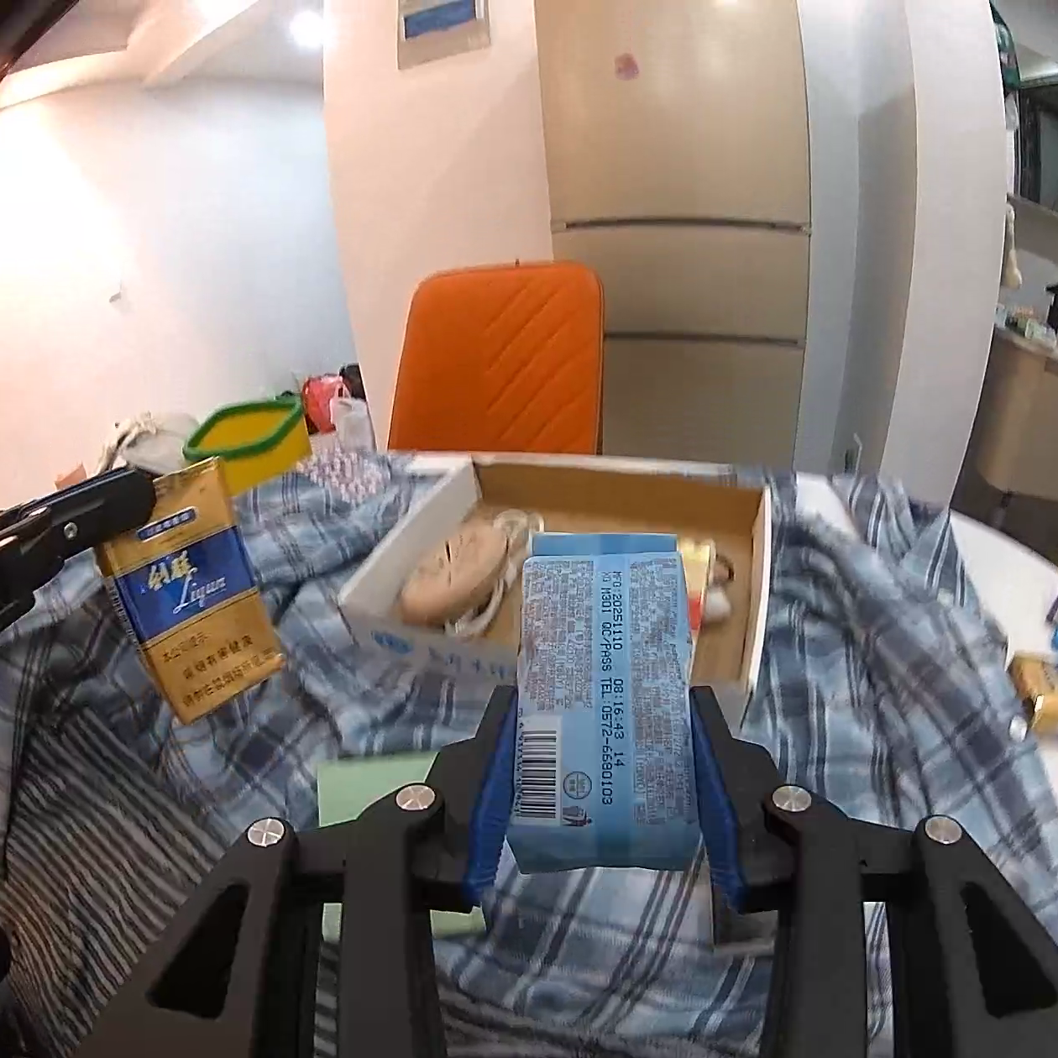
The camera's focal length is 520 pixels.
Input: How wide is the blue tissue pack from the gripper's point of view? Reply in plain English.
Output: My estimate is 1.5 inches.
